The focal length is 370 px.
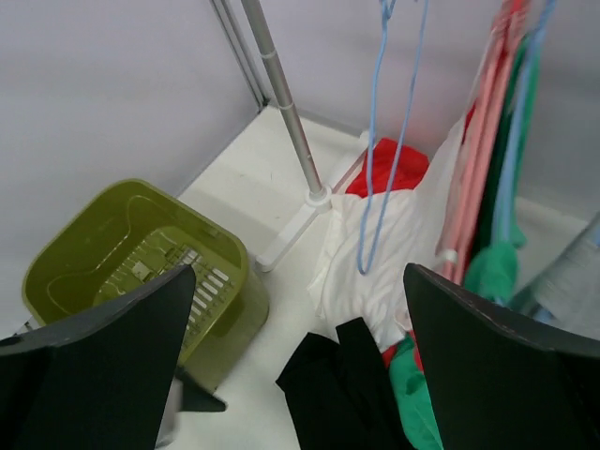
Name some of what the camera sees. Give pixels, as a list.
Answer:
- thin light-blue wire hanger (372,141)

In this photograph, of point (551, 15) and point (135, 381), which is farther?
point (551, 15)

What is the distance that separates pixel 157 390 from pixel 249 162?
78.1 cm

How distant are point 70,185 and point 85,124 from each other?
125 millimetres

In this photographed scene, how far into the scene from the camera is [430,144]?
2.380ft

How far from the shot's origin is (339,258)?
0.630m

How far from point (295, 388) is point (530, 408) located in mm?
519

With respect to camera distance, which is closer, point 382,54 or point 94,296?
point 382,54

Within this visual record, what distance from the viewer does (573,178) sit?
1.889 ft

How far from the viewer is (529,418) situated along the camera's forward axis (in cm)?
6.9

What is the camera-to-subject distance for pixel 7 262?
69.4 centimetres

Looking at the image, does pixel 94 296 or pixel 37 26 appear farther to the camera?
pixel 94 296

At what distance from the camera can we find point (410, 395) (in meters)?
0.465

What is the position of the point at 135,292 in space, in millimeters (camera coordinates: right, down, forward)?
(-50, 19, 109)

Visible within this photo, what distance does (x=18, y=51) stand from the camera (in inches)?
22.65

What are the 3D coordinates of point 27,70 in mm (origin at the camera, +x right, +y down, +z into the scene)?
(-448, -261, 594)

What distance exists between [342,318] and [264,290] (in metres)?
0.145

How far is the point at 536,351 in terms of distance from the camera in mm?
67
